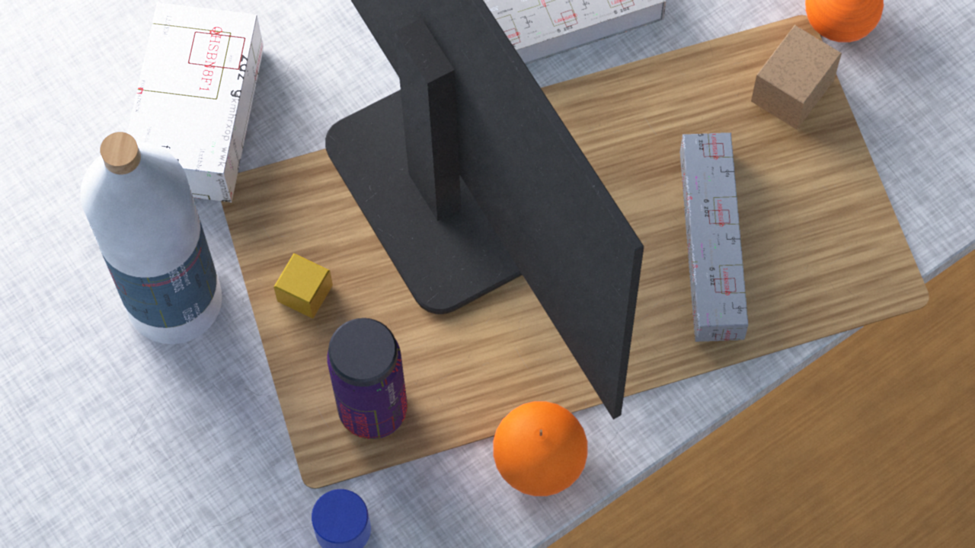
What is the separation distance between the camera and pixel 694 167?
2046 mm

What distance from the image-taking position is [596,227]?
1644mm

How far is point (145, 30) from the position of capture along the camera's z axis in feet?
7.065

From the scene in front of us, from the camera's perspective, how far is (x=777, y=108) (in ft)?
6.860

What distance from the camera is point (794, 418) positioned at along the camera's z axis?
111.29 inches

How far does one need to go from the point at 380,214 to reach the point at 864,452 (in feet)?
3.220

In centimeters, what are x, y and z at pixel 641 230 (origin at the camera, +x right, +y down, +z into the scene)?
(14.2, -4.0, 206.3)

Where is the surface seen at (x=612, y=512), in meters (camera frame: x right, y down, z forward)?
(0.155, 0.296, 2.781)

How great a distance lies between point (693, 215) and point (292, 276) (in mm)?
365

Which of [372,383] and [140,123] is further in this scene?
[140,123]

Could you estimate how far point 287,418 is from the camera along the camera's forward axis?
78.54 inches

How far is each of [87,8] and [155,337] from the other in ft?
1.169

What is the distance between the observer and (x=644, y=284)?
2.042 metres

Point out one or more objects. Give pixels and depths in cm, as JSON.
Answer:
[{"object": "box", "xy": [795, 77], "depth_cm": 206.2}]

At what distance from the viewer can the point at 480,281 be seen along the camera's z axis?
2034mm

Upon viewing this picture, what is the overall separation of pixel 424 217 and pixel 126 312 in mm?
285

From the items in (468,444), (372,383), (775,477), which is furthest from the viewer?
(775,477)
